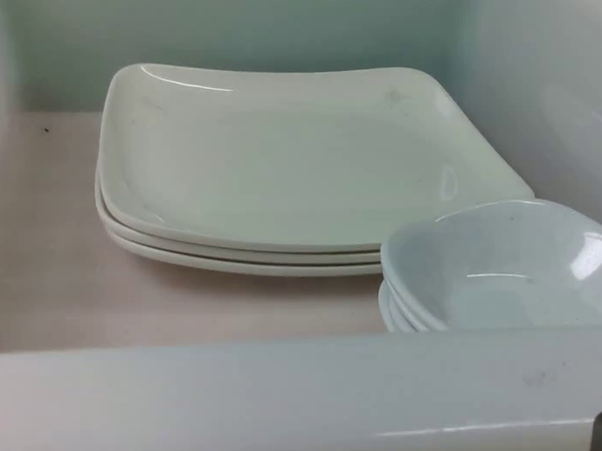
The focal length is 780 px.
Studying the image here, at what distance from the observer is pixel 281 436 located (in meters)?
0.13

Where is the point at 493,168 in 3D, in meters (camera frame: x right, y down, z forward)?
(0.116, -0.034, 0.467)

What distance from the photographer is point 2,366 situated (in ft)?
0.45

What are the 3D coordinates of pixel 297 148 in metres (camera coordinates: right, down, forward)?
(-0.002, -0.051, 0.519)

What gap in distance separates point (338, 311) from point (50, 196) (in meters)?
0.20

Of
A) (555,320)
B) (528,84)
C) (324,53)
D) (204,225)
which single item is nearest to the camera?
(555,320)

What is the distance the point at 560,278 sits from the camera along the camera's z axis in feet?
1.22

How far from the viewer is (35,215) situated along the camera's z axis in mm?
461

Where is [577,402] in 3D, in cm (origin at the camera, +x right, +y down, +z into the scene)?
(5.0, 3.2, 13.6)

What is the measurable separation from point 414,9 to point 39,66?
0.27 meters

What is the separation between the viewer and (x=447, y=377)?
140mm

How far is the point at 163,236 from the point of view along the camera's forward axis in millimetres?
381

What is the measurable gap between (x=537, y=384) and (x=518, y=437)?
0.038 ft

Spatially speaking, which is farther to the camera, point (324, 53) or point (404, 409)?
point (324, 53)

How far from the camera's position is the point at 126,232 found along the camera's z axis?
38.5 cm

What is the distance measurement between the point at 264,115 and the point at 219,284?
0.607 ft

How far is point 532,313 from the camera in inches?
13.96

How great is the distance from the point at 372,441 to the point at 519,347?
0.04m

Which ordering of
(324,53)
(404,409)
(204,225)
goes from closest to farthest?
(404,409), (204,225), (324,53)

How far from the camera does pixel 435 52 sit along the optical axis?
596 mm

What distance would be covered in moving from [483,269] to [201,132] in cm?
22.9

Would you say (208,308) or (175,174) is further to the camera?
(175,174)

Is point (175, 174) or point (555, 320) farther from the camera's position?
point (175, 174)
